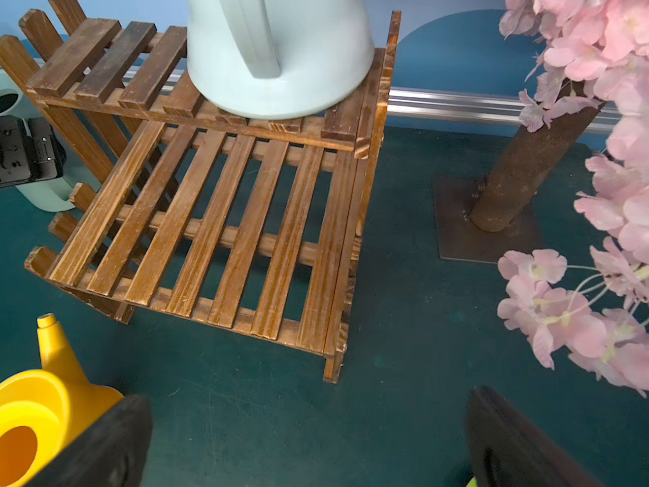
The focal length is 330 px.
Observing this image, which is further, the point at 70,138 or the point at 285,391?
the point at 285,391

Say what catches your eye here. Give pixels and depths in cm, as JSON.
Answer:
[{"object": "brown slatted shelf rack", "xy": [218, 208], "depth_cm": 34.8}]

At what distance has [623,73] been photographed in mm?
252

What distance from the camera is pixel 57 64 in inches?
10.47

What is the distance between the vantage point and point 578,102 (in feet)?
0.97

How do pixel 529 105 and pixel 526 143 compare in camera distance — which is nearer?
pixel 529 105

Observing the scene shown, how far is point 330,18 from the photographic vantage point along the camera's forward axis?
19.6 cm

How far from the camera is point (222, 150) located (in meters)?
0.39

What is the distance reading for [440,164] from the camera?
1.865 ft

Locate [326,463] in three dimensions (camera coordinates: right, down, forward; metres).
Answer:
(0.001, 0.226, 0.376)

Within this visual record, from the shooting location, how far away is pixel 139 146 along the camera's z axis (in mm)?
384

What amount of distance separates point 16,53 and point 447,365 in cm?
52.5

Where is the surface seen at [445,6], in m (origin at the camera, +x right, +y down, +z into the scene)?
(0.158, -0.294, 0.448)

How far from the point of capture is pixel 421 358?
0.43m

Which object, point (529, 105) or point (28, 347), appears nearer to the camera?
point (529, 105)

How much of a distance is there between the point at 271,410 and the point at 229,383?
6.1cm

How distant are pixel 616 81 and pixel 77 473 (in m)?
0.36

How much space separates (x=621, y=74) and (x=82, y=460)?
1.164 ft
